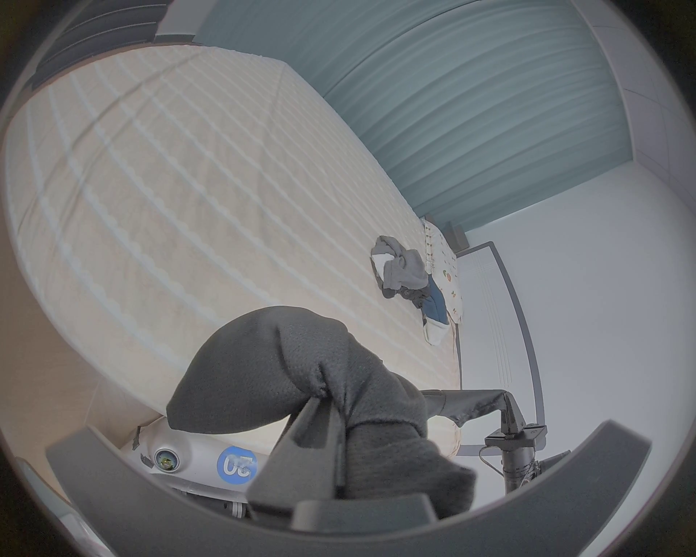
depth at point (281, 231) (cm): 37.2
farther of point (207, 251) and point (239, 223): point (239, 223)
measured depth of point (429, 114) (cm): 102.7
point (322, 310) z distance from camera (cm): 38.8
dist point (207, 251) to point (322, 310) (cm): 24.3
point (378, 209) observed depth (cm): 79.3
point (375, 214) camera depth (cm): 75.7
